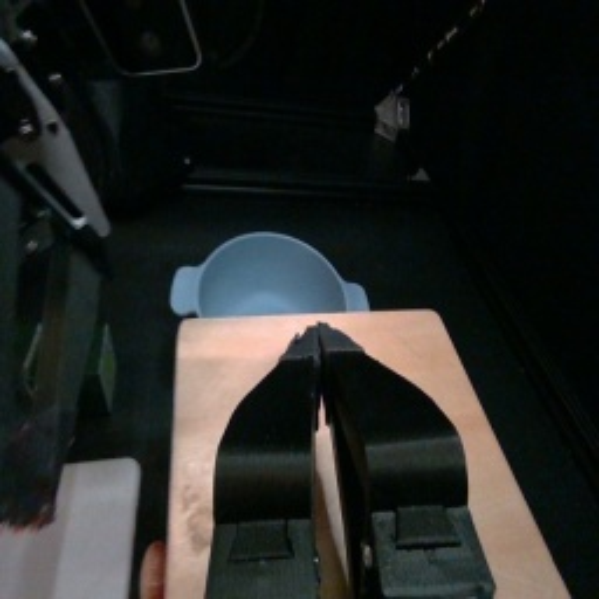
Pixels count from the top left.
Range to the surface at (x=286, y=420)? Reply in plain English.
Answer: The depth is 0.082 meters.
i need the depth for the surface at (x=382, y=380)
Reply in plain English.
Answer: Estimated at 0.095 meters.
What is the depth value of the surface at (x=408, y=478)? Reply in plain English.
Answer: It's 0.071 meters away.
